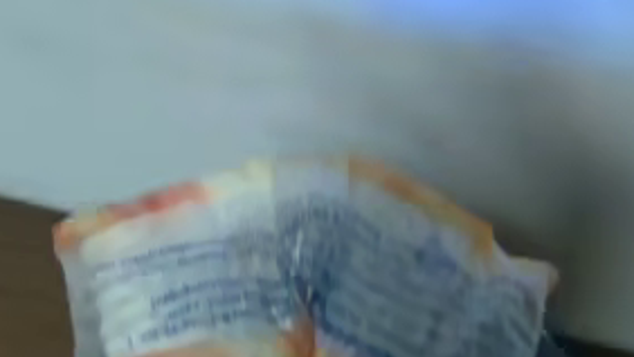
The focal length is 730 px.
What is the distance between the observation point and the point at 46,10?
19.1cm

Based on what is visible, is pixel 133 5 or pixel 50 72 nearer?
pixel 133 5

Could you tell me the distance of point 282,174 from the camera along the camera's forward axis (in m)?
0.07

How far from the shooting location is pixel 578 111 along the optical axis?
17.1 cm

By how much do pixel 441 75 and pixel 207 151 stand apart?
0.259ft

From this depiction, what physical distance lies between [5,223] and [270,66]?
0.14 m

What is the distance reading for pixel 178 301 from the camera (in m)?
0.07

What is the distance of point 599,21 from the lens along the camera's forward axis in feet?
0.49

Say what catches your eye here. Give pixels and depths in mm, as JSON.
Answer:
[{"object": "orange-and-white packet", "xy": [300, 319], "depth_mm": 65}]

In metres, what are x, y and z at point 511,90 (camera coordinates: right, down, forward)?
(0.046, -0.021, 0.172)

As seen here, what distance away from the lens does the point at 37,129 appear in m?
0.23

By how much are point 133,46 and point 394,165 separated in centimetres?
7.8

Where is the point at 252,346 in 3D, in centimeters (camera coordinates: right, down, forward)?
(-0.6, 1.4, 6.5)

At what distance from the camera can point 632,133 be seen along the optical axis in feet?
0.56

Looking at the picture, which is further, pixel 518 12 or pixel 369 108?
pixel 369 108

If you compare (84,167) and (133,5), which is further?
(84,167)

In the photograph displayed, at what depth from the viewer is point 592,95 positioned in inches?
6.56

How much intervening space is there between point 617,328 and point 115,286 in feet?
0.68
